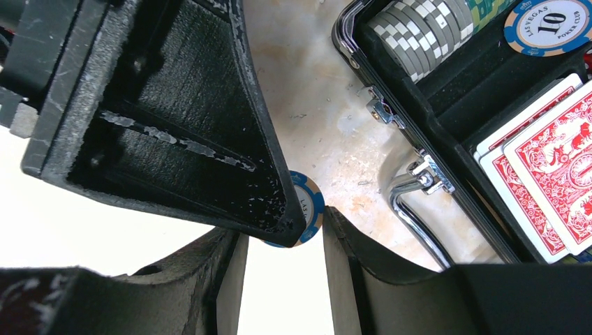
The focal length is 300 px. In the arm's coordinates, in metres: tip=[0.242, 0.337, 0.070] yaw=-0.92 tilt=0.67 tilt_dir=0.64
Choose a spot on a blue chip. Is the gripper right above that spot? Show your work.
Blue chip: pixel (309, 195)
Where the gripper would land: (288, 211)
Offset right in the picture: about 0.011 m
Offset up in the picture: about 0.008 m
Picture right, in the arm's axes = (cos(yaw), sin(yaw)) = (cos(-0.92), sin(-0.92)) = (0.606, -0.796)
Picture up, in the arm's axes = (-sin(yaw), cos(yaw)) = (0.796, 0.606)
Move = offset right * picture right + offset up * picture up = 0.011 * (0.606, -0.796) + 0.008 * (0.796, 0.606) = (0.013, -0.004) m
Target = tip + move = (0.242, 0.337) + (0.013, -0.004) = (0.255, 0.333) m
Distance to move = sqrt(0.013^2 + (-0.004)^2) = 0.014 m
Lined up (within 0.02 m)? 0.014 < 0.02, so yes
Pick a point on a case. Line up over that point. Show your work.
Case: pixel (447, 111)
Where the gripper would land: (288, 211)
Offset right in the picture: about 0.096 m
Offset up in the picture: about 0.048 m
Picture right, in the arm's axes = (cos(yaw), sin(yaw)) = (cos(-0.92), sin(-0.92)) = (0.606, -0.796)
Picture up, in the arm's axes = (-sin(yaw), cos(yaw)) = (0.796, 0.606)
Move = offset right * picture right + offset up * picture up = 0.096 * (0.606, -0.796) + 0.048 * (0.796, 0.606) = (0.096, -0.047) m
Target = tip + move = (0.242, 0.337) + (0.096, -0.047) = (0.338, 0.290) m
Distance to move = sqrt(0.096^2 + (-0.047)^2) = 0.107 m
Lined up already (within 0.02 m)? 0.107 >= 0.02, so no
